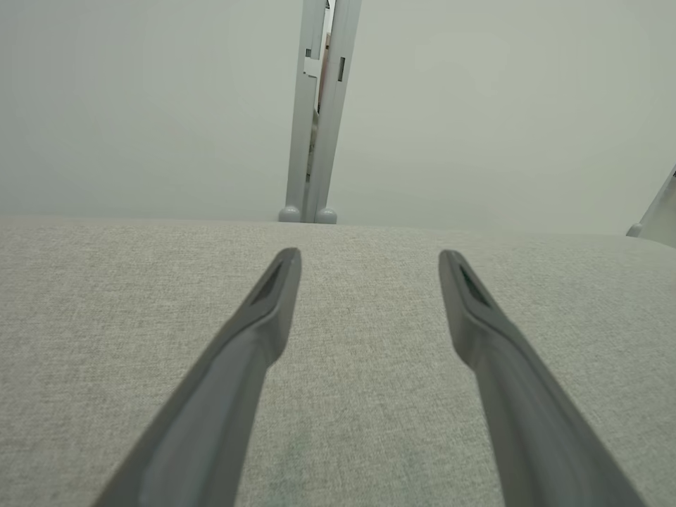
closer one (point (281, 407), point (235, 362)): point (235, 362)
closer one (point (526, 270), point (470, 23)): point (526, 270)
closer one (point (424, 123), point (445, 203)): point (424, 123)
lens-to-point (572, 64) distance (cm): 61.1
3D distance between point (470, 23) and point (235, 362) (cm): 65.2
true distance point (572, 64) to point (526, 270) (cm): 55.5
